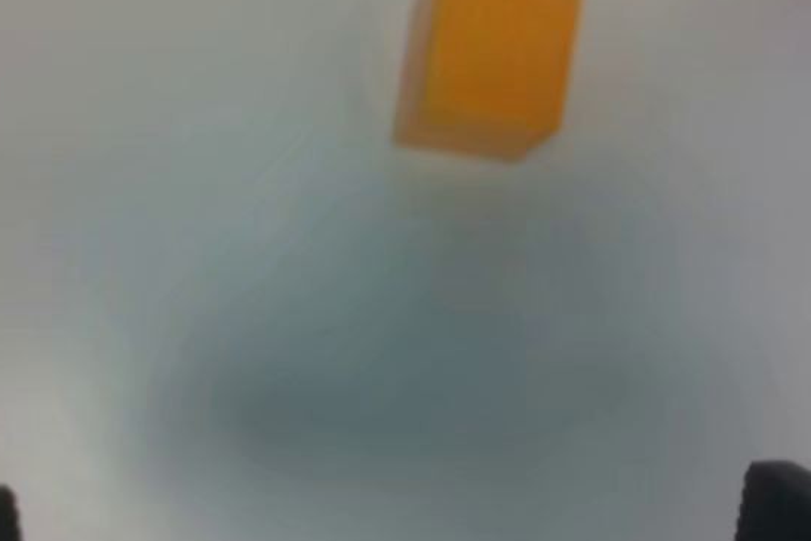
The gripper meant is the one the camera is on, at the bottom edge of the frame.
Horizontally, the orange cube at (488,61) is offset from the gripper to the right.
The up/down offset of the orange cube at (488,61) from the tool axis, in the gripper's own frame, is 39 mm up.
The remaining forward travel before the fingers are even with the orange cube at (488,61) is 138 mm.
